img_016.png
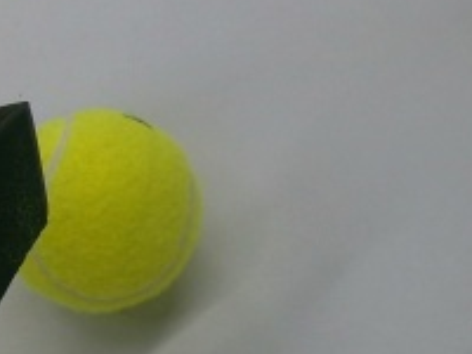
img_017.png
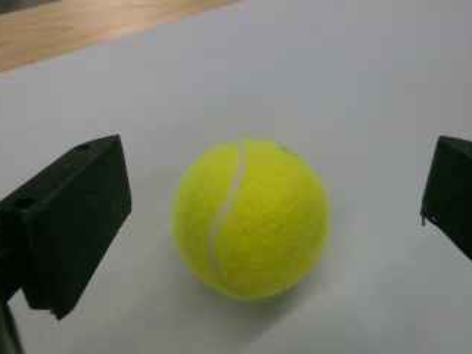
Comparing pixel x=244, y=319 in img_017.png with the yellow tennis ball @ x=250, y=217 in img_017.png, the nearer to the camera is the yellow tennis ball @ x=250, y=217 in img_017.png.
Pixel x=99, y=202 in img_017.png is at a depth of 8.1 cm.
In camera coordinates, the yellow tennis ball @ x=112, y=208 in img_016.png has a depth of 14.5 cm.
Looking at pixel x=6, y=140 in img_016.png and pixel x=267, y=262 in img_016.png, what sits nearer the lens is pixel x=6, y=140 in img_016.png.
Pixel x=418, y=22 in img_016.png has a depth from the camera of 27.6 cm.
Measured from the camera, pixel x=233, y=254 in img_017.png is 11.0 cm away.
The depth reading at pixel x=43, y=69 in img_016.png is 25.2 cm.
